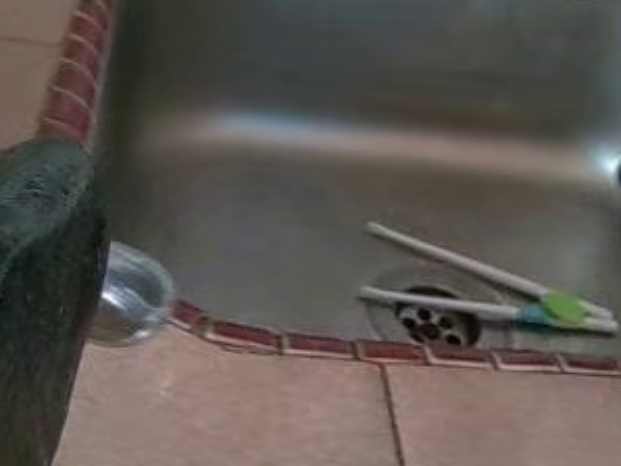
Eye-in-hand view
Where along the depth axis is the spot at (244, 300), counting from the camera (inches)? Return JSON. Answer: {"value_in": 18.1}
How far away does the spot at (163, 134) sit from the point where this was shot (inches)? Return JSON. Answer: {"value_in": 19.8}
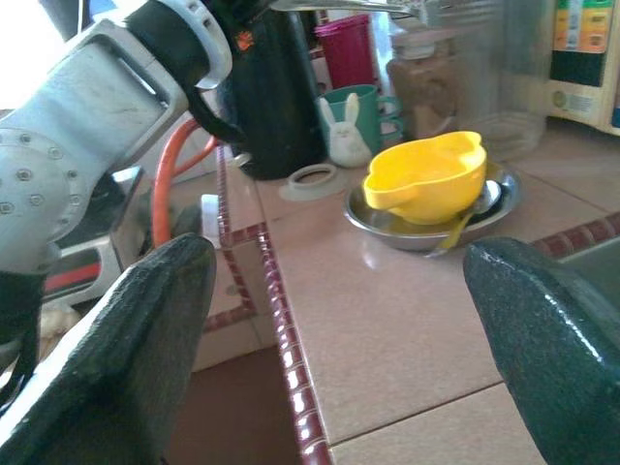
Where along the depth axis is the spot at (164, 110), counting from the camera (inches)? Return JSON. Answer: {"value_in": 8.6}
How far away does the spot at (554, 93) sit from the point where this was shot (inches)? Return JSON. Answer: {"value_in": 17.9}
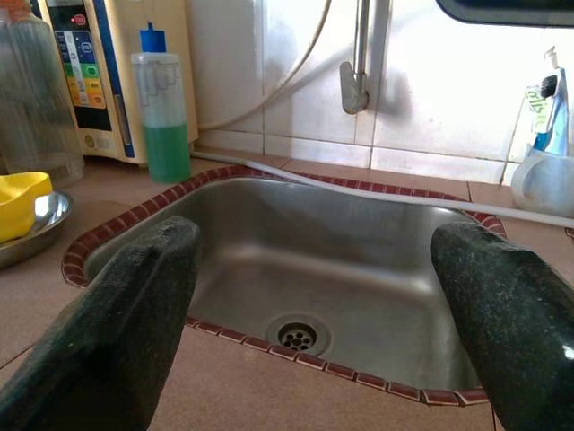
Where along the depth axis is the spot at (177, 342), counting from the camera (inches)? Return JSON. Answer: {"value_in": 3.3}
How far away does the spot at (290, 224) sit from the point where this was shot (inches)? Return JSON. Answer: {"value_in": 22.8}
